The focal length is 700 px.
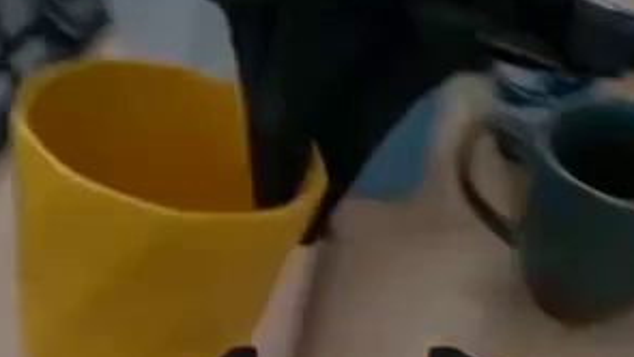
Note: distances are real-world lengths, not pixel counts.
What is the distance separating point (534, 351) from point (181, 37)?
348 millimetres

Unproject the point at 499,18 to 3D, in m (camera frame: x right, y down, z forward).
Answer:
(0.052, -0.045, 0.207)

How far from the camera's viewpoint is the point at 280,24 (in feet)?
0.60

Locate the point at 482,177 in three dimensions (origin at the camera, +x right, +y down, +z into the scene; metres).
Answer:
(0.122, 0.000, 0.522)

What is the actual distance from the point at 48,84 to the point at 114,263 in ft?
0.19

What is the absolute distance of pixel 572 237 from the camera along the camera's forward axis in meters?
0.36

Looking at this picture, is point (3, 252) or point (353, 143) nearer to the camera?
point (353, 143)

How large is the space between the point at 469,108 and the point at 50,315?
465 millimetres

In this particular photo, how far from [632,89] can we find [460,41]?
1.585 ft

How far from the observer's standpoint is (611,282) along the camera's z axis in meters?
0.37

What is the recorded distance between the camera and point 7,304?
0.36 metres

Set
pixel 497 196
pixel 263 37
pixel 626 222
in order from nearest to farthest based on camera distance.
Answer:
pixel 263 37
pixel 626 222
pixel 497 196

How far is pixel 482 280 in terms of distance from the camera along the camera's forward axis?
1.455ft

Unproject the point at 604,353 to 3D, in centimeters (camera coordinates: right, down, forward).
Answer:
(16.9, 10.3, 40.3)

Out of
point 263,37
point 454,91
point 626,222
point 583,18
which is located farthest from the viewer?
point 454,91

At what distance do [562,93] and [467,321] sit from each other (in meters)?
0.17

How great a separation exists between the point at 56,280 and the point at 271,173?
0.07m

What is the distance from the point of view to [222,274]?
167mm

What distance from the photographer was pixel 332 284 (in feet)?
1.43

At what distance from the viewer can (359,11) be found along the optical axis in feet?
0.61

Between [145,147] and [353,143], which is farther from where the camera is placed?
[145,147]

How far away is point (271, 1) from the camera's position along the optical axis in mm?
183
